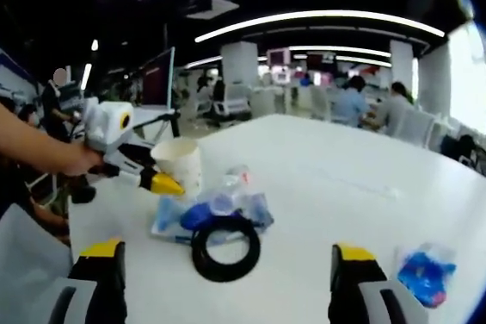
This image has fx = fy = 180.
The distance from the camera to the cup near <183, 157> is 9.5 inches.
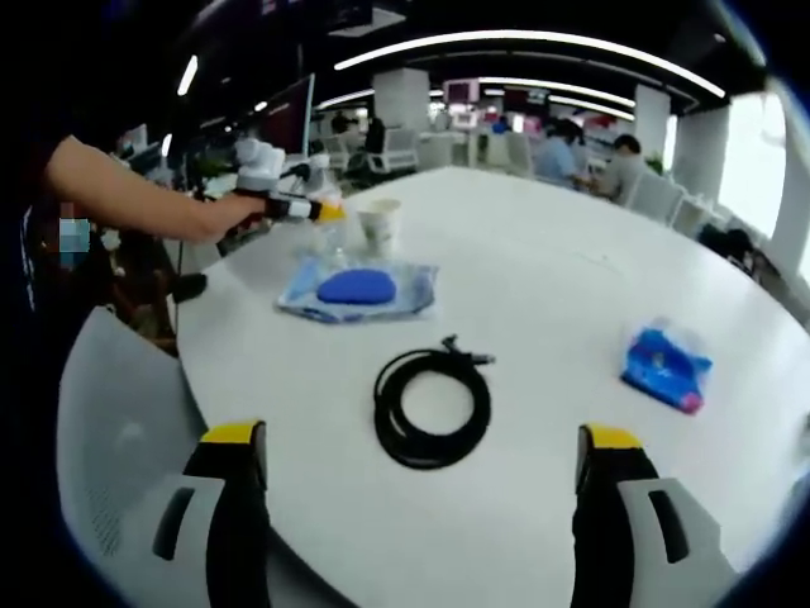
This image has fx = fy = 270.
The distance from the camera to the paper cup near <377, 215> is 15.1 inches.
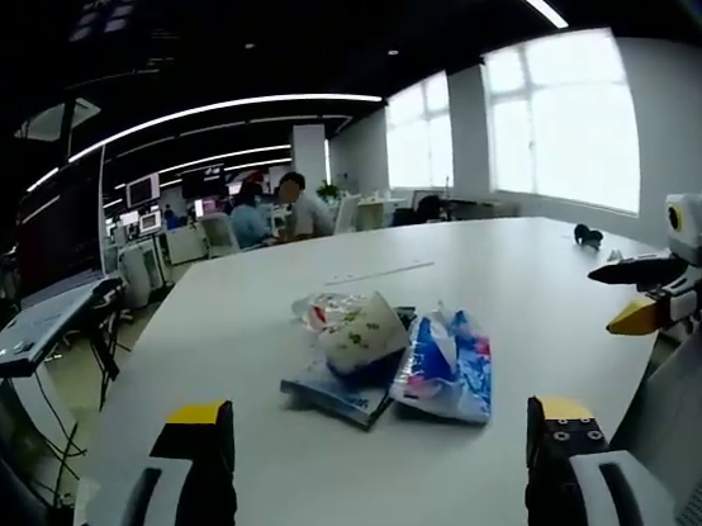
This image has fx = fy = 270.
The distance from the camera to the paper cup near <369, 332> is 10.3 inches.
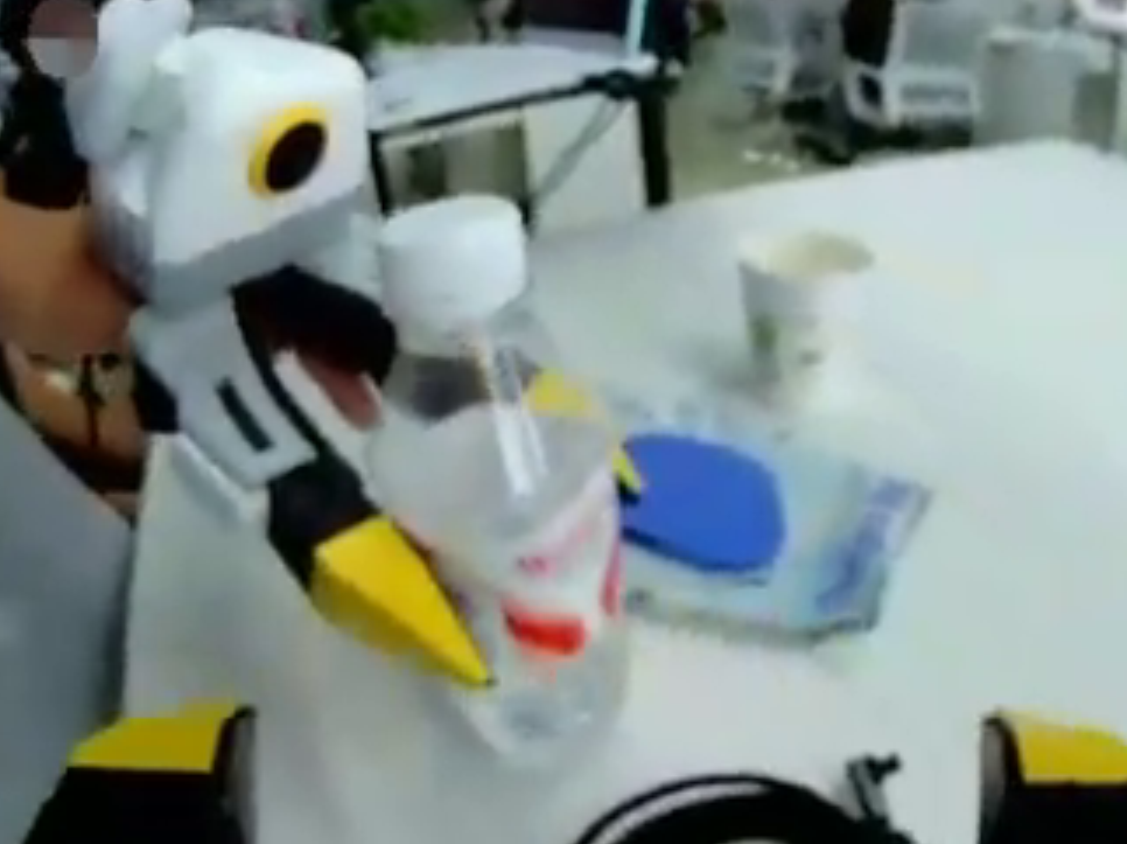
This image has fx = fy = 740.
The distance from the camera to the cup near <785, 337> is 14.4 inches.
